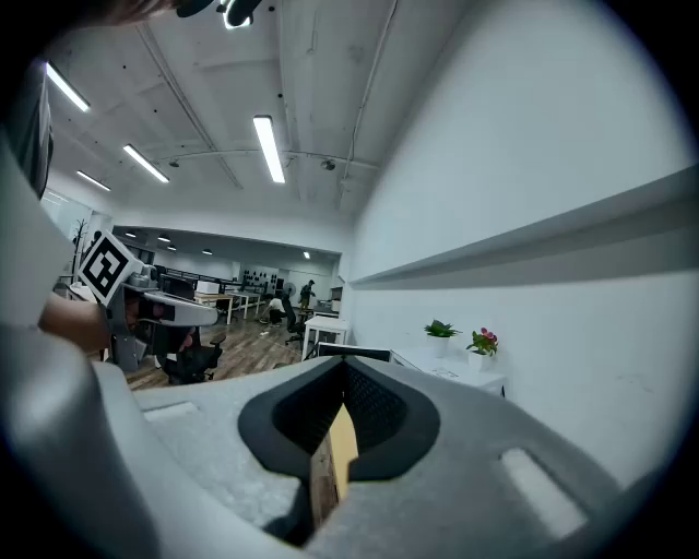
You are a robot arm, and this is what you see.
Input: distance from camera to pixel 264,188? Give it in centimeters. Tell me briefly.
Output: The camera is separated from pixel 264,188 by 321.9cm.
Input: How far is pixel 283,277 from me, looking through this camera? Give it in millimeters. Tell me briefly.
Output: The camera is separated from pixel 283,277 by 4735mm.
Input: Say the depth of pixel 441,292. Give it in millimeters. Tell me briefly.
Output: The distance from the camera to pixel 441,292 is 930mm.
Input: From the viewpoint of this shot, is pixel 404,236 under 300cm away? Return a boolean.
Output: true
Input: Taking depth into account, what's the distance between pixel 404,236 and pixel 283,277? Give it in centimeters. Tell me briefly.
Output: The vector from pixel 404,236 to pixel 283,277 has a length of 427.1cm.
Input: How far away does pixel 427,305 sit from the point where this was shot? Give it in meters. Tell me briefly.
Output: Pixel 427,305 has a depth from the camera of 1.048m.
